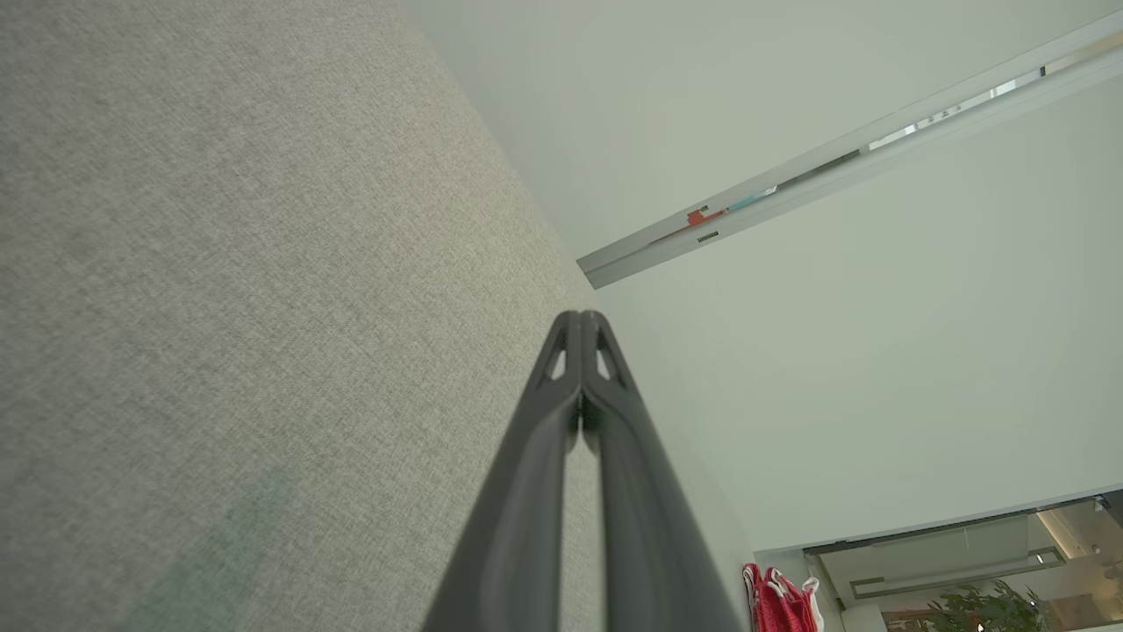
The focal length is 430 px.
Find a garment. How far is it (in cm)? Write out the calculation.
Position in the image: (780, 602)
Endpoints: (748, 597), (813, 597)
Size in the image = 813 − 748 = 65 px
Physical size ≈ 7.5 cm
Depth = focal length × physical size ÷ size in the image = 430 × 7.5 ÷ 65 = 49.6 cm
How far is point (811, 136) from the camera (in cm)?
63.0
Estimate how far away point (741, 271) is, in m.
0.765
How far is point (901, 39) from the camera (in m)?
0.550
